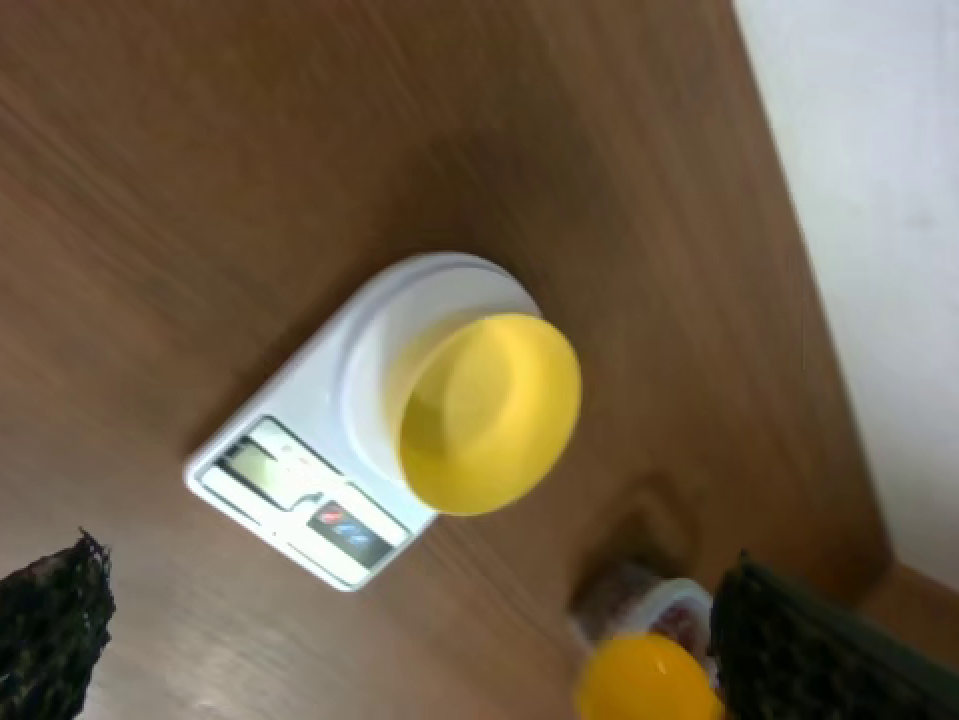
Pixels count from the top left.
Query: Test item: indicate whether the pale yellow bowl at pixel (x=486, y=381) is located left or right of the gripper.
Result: right
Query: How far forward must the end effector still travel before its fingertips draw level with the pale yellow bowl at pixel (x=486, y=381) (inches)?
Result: 11.2 in
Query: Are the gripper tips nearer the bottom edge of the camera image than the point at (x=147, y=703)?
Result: no
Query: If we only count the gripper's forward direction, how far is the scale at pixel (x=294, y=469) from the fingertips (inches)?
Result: 9.6 in
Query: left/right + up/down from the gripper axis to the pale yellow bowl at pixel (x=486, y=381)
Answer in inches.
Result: 1.6 in right, 4.5 in down
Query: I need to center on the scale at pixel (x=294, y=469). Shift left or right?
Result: left
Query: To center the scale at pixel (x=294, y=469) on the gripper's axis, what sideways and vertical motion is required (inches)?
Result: 2.9 in left, 6.0 in down
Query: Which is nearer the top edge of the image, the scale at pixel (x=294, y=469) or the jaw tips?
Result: the scale at pixel (x=294, y=469)
